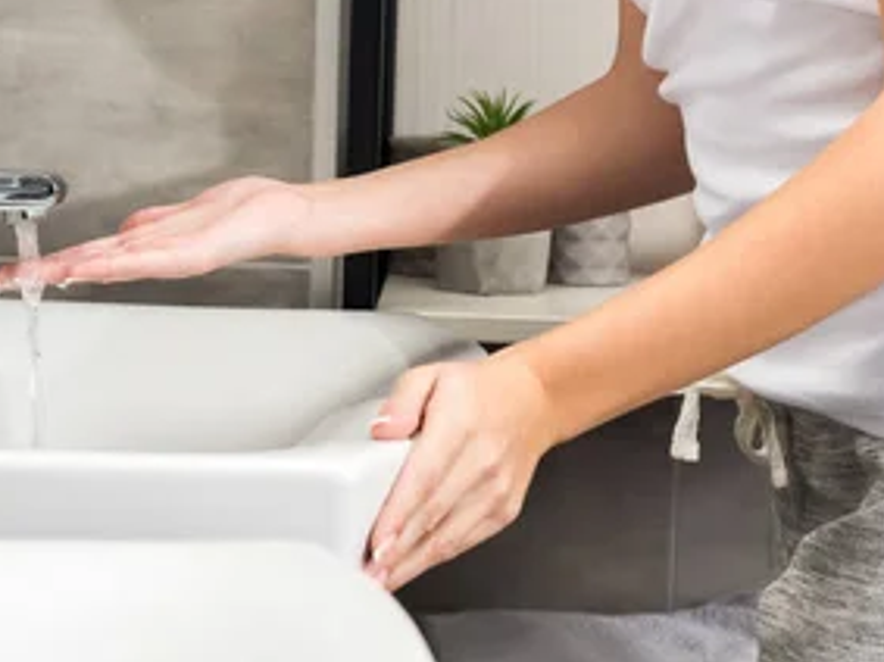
**Looking at this photo, what's the depth of the white plant pot @ (495, 263)?**
About 2.53 m

